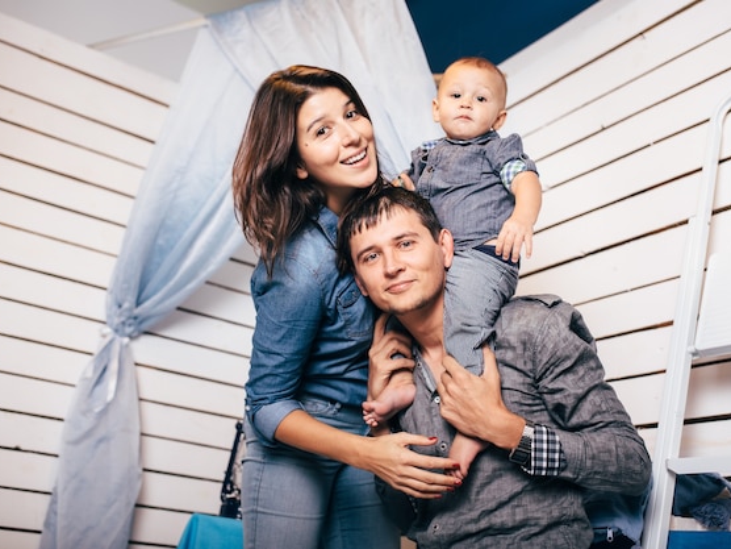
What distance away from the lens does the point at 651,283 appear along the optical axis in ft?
6.68

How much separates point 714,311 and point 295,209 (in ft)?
3.12

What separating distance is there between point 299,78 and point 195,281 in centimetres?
124

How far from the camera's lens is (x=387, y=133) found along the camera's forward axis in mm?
2207

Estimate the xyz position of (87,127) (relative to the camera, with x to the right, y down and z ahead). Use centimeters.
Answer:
(-108, -57, 279)

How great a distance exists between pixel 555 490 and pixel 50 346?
1994 mm

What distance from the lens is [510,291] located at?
4.88 feet

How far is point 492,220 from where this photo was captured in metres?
1.61

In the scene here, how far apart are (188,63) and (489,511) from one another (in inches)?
75.3

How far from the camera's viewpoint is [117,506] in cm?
245

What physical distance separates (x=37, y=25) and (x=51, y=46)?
9 centimetres

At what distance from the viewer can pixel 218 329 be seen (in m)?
2.93

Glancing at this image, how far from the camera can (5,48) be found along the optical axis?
106 inches

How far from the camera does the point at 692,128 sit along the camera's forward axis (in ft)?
6.79

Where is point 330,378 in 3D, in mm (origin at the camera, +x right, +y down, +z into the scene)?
(-75, 225, 1549)

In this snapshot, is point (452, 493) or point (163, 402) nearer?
point (452, 493)

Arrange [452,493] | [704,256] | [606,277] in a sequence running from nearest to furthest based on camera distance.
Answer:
1. [452,493]
2. [704,256]
3. [606,277]

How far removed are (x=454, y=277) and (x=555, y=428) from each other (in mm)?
360

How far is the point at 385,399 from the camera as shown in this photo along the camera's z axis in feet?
4.67

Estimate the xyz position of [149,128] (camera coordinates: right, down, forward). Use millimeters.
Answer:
(-882, -595, 2921)

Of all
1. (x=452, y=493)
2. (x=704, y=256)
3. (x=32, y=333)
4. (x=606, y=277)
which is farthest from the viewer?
(x=32, y=333)

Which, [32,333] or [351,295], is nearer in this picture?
[351,295]

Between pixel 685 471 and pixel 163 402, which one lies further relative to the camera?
pixel 163 402
